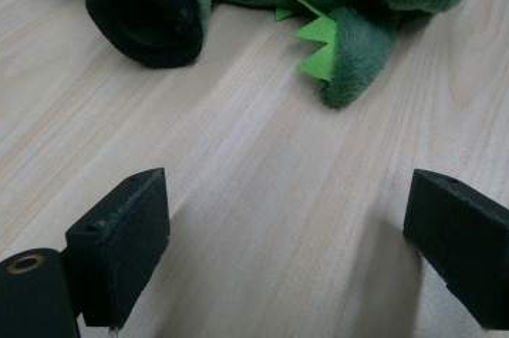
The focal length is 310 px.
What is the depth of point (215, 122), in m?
0.125
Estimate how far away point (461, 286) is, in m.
0.071
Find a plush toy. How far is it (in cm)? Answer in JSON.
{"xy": [154, 27], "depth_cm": 13.5}
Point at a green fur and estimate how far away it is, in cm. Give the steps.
Pixel: (366, 37)
Edge pixels: (354, 98), (363, 17)
Apparent size = sqrt((363 - 354)**2 + (98 - 17)**2) = 81 px
Actual size ~ 3.2 cm
Distance from the camera = focal length * actual size / apparent size = 310 * 3.2 / 81 = 12.2 cm
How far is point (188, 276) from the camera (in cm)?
9.7
